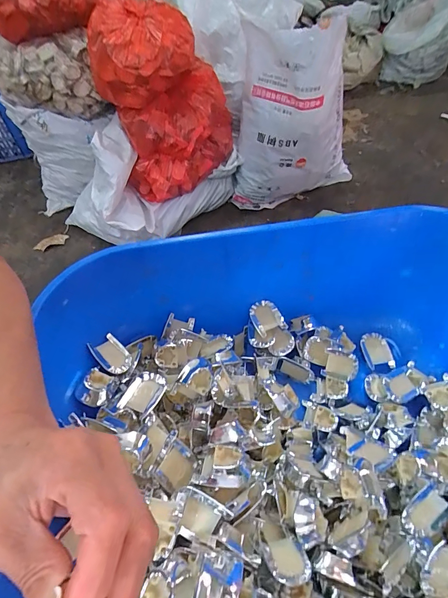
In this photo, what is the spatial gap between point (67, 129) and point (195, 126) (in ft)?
1.418

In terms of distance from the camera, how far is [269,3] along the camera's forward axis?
1.220m

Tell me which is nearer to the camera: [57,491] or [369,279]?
[57,491]

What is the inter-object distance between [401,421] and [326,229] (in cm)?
26.2

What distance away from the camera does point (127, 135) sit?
1021mm

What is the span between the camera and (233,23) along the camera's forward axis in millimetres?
1082

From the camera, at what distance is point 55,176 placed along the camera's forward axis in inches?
47.55

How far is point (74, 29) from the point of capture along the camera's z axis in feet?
3.124

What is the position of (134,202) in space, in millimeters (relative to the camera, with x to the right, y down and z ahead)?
(-298, -323, 1121)

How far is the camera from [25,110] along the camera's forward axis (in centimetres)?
107.5

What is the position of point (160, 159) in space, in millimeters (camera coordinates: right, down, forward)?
(-197, -434, 1047)

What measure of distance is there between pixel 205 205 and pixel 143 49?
50.9 centimetres

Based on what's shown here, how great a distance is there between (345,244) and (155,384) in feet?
1.042

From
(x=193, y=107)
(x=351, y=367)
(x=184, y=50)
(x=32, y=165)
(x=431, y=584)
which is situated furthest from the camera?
(x=32, y=165)

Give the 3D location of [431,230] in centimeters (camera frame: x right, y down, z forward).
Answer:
(27.6, -9.1, 44.7)

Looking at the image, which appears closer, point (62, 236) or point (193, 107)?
point (193, 107)

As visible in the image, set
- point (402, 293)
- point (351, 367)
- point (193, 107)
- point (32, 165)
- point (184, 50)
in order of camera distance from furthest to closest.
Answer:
point (32, 165)
point (193, 107)
point (184, 50)
point (402, 293)
point (351, 367)

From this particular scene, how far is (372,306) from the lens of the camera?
20.78 inches

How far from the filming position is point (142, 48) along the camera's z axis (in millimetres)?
882

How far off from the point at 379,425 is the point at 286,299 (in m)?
0.211

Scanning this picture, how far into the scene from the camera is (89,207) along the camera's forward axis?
1.146 m

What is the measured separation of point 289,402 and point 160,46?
0.933 meters

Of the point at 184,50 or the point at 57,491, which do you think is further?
the point at 184,50
